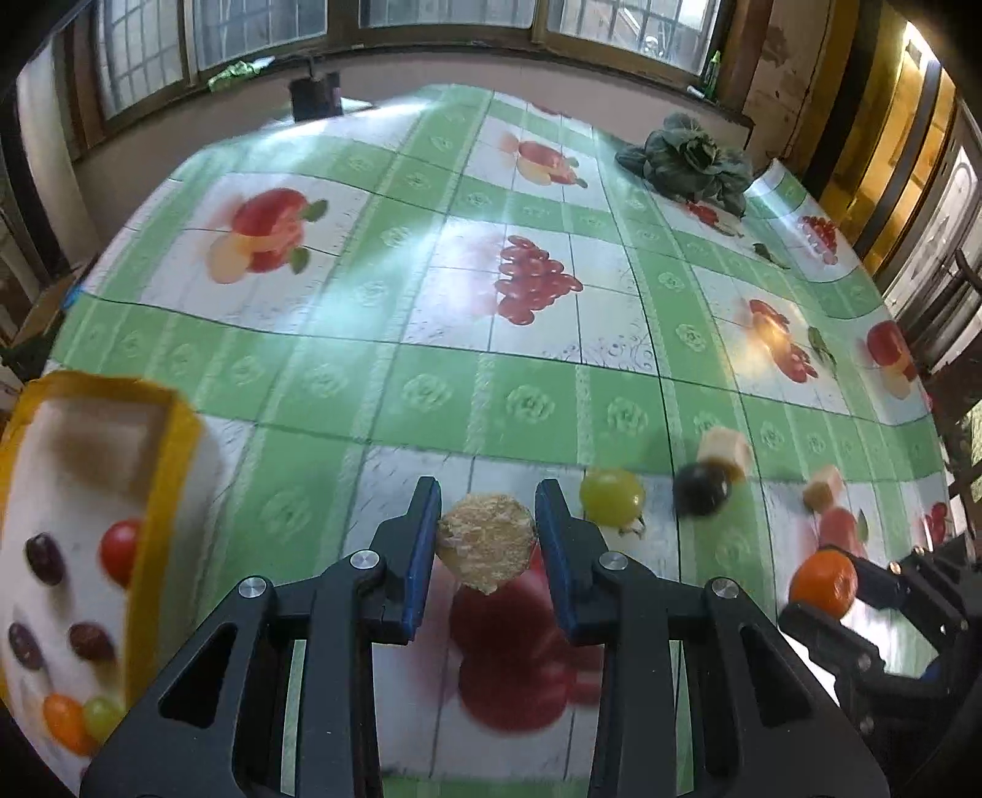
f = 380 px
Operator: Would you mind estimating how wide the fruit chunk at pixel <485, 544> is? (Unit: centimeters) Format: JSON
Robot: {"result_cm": 3.1}
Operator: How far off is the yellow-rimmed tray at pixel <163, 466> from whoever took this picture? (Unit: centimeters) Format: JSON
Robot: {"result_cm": 9.9}
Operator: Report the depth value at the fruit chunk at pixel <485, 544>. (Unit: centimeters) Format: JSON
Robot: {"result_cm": 10.7}
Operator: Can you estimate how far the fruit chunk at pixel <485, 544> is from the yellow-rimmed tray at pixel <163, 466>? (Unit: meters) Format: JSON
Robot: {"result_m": 0.119}
